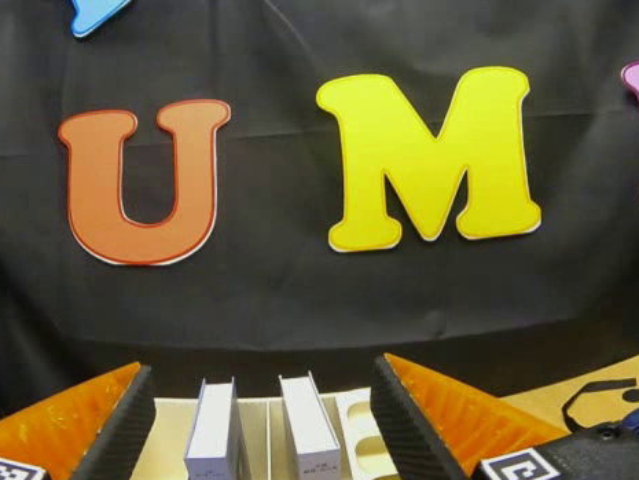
Measured from the camera, point (153, 479) is 44.0 cm away.
The depth of point (73, 132) is 61.0 cm.
The vector from point (99, 103) to point (547, 310) has a length of 83.4 cm.
Seen from the camera, point (99, 103) lies at a depth of 61.4 cm.
Relative to the camera, point (561, 213) sits at a depth of 62.7 cm.
Point (270, 85) sits 62.2 cm from the camera.
The estimated distance from point (270, 85) to point (561, 213) is 51.9 cm.
